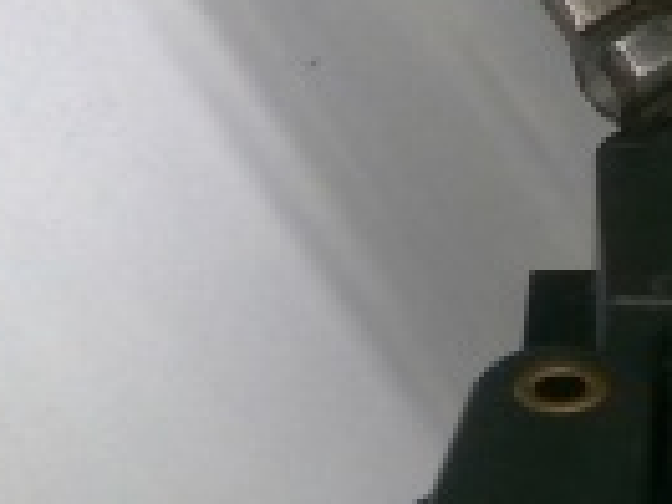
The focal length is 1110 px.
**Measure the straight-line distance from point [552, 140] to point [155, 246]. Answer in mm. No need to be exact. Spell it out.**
fifty-two millimetres

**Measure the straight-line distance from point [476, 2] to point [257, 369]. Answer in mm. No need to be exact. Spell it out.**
fifty-six millimetres

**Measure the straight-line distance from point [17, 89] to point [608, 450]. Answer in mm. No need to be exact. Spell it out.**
one hundred six millimetres

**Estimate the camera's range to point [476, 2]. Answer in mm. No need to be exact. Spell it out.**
one hundred fifty millimetres

